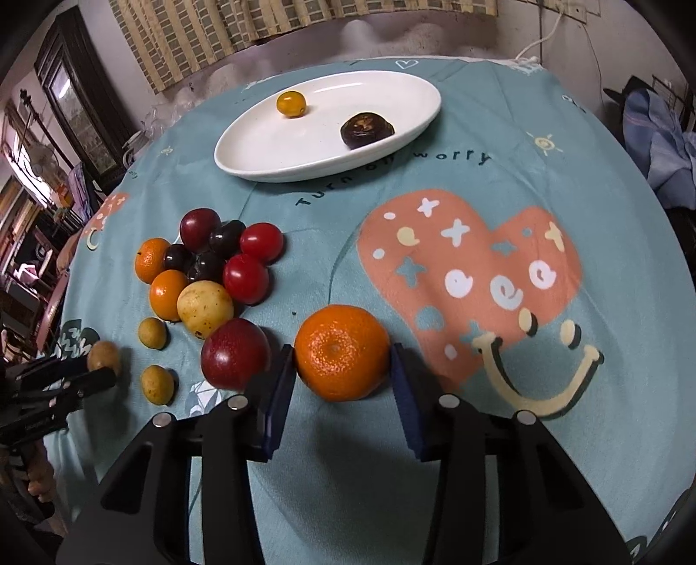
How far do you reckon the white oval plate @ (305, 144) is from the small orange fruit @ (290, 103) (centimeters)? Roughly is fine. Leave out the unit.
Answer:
9
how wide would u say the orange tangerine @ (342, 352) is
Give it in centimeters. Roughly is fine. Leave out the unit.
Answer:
4
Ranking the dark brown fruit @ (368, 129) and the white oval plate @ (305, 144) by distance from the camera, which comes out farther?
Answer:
white oval plate
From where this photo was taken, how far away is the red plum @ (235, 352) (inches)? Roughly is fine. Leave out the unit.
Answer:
5
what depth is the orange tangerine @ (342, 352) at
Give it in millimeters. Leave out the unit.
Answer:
107
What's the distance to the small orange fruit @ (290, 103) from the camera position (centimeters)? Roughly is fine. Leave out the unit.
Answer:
28
